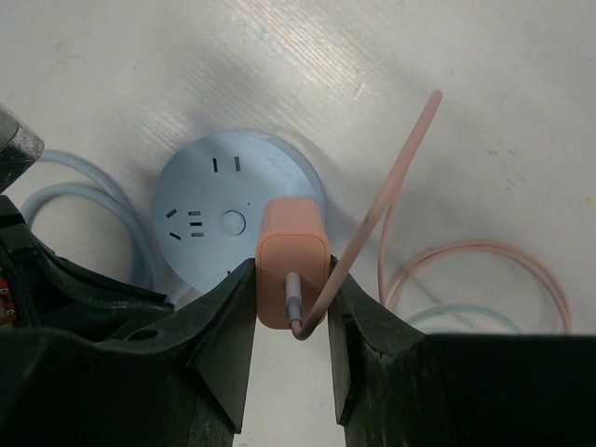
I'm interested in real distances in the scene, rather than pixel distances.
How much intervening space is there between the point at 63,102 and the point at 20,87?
30 millimetres

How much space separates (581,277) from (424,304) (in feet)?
0.305

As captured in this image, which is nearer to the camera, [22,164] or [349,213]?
[22,164]

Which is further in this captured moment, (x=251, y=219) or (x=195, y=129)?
(x=195, y=129)

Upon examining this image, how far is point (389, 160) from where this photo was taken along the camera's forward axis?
0.214m

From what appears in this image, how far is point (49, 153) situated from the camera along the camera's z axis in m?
0.243

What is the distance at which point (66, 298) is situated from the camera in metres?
0.162

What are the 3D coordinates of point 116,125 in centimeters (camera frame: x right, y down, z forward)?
(-12.0, -6.1, 23.1)

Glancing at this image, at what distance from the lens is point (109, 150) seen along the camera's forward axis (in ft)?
0.776

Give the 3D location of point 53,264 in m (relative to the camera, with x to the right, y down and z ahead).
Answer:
(-0.115, 0.020, 0.165)

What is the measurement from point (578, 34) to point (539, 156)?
0.062 meters

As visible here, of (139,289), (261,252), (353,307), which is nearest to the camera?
(353,307)

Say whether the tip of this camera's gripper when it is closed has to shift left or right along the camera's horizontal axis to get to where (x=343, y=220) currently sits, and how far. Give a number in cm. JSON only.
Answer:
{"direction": "right", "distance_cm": 2.9}

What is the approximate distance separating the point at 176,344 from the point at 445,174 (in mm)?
204

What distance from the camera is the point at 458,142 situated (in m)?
0.206

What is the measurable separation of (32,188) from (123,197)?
6.9 cm

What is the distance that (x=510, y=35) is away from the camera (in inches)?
7.45

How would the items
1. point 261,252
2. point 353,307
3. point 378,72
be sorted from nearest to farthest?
point 353,307 → point 261,252 → point 378,72

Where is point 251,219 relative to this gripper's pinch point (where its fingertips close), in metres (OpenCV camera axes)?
(-0.025, -0.020, 0.056)

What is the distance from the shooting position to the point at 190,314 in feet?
0.279

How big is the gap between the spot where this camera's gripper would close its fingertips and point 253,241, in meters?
0.064

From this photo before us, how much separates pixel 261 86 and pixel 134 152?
0.094 m

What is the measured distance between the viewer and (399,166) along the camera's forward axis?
0.214m

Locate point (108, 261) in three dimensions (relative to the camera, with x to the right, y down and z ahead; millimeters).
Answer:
(-140, 28, 259)

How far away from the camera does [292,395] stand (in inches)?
2.13

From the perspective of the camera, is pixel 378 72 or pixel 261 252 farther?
pixel 378 72

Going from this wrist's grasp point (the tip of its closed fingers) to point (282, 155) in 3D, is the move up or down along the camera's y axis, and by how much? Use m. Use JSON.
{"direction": "up", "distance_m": 0.053}
